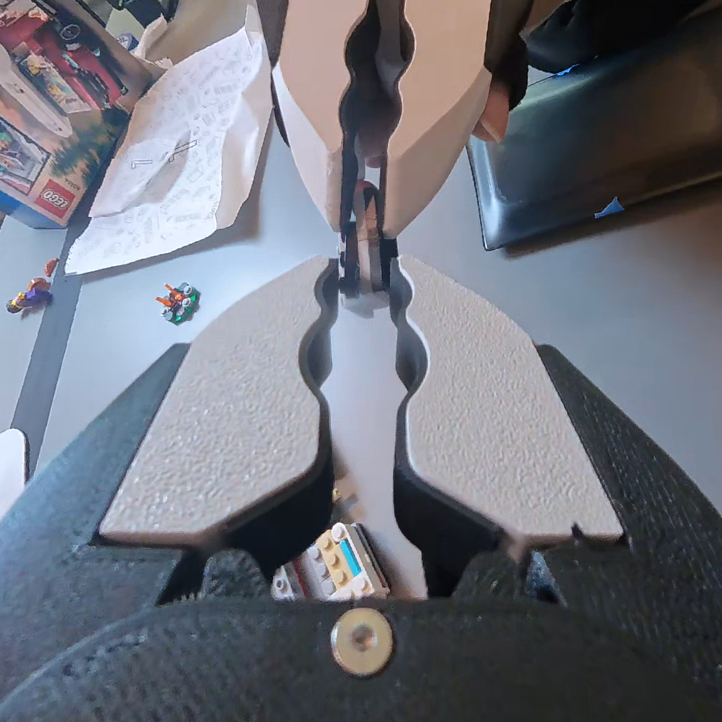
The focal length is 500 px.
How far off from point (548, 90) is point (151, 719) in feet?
1.086

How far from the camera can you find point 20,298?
1.575 ft

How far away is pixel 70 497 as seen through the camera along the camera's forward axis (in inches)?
2.77

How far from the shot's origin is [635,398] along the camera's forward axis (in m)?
0.225

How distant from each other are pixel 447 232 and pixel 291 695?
0.280 meters

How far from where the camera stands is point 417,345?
9.6 cm

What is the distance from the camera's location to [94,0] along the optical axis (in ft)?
10.197

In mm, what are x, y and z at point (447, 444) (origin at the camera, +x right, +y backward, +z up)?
(13, -78, -11)

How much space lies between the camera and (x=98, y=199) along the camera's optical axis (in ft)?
1.616

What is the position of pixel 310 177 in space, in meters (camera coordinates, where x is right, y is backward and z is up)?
(-0.015, -0.140, 0.054)

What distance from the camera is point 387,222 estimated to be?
0.445 feet

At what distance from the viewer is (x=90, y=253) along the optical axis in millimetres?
463

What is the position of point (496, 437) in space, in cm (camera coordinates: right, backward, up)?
(2.1, -7.9, -1.1)

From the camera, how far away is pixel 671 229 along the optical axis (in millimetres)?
239
